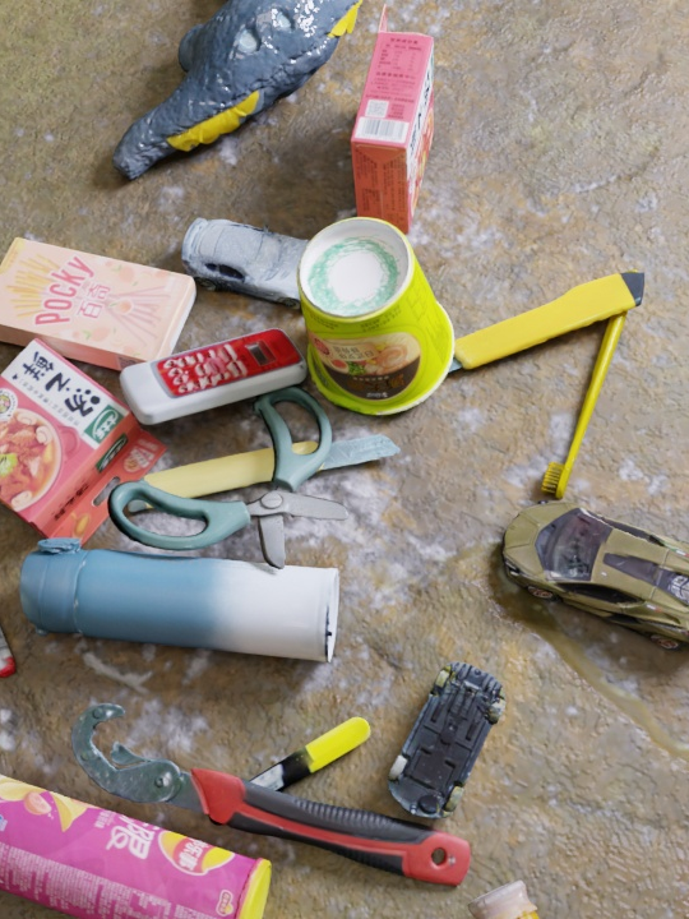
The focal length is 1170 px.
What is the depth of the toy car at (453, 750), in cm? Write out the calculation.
Opposite edges: (482, 670), (410, 813)
Real size across the view ≈ 10.5 cm
Apparent size = √((482 − 410)² + (813 − 670)²) = 160 px
Depth = focal length × real size / apparent size = 1170 × 10.5 / 160 = 76.8 cm
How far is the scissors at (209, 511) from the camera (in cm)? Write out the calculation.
Opposite edges: (123, 535), (322, 408)
Real size across the view ≈ 16.8 cm
Apparent size = √((322 − 123)² + (535 − 408)²) = 236 px
Depth = focal length × real size / apparent size = 1170 × 16.8 / 236 = 83.3 cm
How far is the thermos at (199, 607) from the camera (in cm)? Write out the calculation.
Opposite edges: (20, 581), (337, 617)
Real size across the view ≈ 22.0 cm
Apparent size = √((337 − 20)² + (617 − 581)²) = 319 px
Depth = focal length × real size / apparent size = 1170 × 22.0 / 319 = 80.7 cm
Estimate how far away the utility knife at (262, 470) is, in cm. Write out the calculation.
Opposite edges: (159, 488), (390, 439)
Real size across the view ≈ 17.4 cm
Apparent size = √((390 − 159)² + (488 − 439)²) = 236 px
Depth = focal length × real size / apparent size = 1170 × 17.4 / 236 = 86.3 cm
